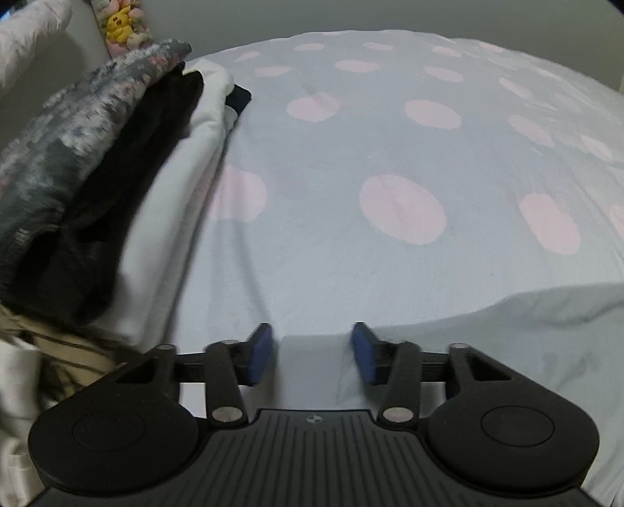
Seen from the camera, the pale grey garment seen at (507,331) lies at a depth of 16.0 cm.
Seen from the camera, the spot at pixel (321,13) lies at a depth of 102.9 cm.
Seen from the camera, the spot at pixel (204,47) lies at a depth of 121.0 cm.
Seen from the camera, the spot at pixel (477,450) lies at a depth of 4.2 cm.
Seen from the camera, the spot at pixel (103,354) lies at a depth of 13.0 cm.
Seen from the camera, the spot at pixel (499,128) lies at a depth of 28.3 cm.
